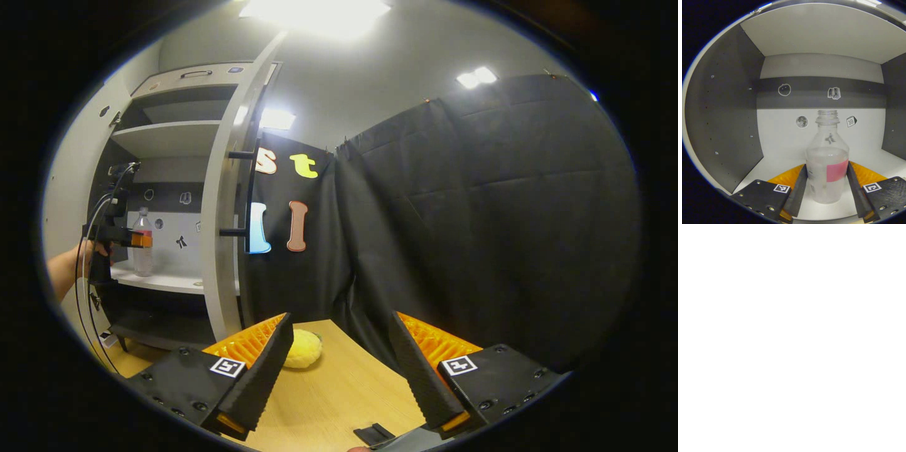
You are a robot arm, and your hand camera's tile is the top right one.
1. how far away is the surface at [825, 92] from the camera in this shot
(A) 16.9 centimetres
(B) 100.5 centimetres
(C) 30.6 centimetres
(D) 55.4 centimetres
C
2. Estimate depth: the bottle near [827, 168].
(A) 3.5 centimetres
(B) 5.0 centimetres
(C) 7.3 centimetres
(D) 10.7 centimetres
D
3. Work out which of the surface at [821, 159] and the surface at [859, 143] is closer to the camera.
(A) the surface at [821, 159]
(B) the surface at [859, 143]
A
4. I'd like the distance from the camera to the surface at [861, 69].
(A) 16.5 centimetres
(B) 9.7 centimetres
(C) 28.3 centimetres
C
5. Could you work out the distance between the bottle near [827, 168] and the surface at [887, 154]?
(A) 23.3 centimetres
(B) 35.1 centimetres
B
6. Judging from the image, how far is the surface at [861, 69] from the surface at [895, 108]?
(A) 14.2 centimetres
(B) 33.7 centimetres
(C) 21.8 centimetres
C
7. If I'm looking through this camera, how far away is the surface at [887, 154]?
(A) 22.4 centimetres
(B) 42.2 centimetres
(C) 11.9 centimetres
A
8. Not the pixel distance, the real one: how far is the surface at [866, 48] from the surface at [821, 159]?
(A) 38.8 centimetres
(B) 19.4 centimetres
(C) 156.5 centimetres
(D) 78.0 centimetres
A
